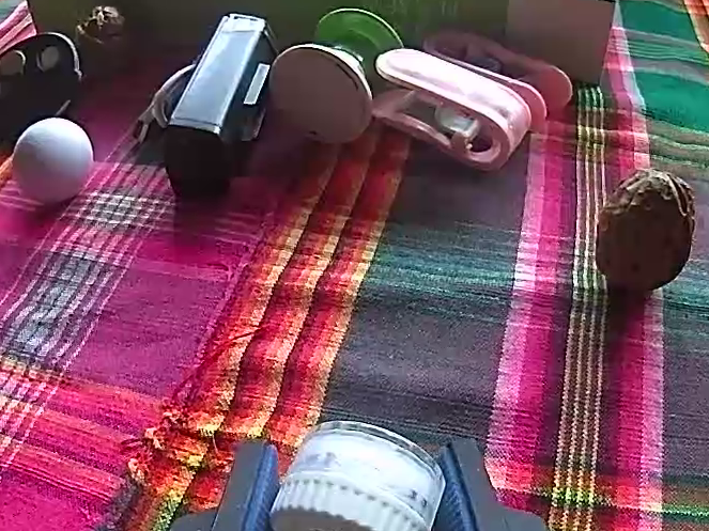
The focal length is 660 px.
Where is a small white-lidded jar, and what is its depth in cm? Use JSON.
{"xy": [360, 504], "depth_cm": 9.7}
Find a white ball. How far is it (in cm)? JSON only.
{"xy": [52, 159], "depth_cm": 17.7}
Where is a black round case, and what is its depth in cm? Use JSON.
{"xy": [28, 97], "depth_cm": 21.4}
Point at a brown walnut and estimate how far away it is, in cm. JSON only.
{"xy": [645, 224], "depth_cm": 14.1}
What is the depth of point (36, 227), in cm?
18.5
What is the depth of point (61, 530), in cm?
12.3
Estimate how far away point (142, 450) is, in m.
0.135
